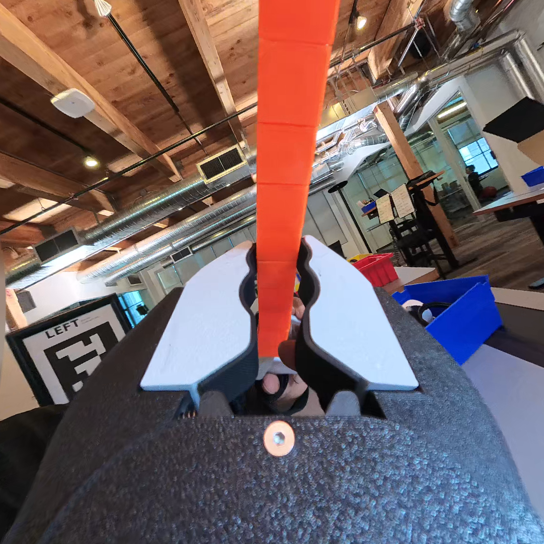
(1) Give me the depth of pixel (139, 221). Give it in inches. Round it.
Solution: 157 in.
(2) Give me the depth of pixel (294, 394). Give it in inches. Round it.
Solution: 10 in.
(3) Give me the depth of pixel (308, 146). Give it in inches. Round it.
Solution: 3 in.
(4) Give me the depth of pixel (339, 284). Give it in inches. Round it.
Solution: 4 in.
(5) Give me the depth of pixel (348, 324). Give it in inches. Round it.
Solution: 3 in.
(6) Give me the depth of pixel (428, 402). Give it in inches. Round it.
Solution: 2 in.
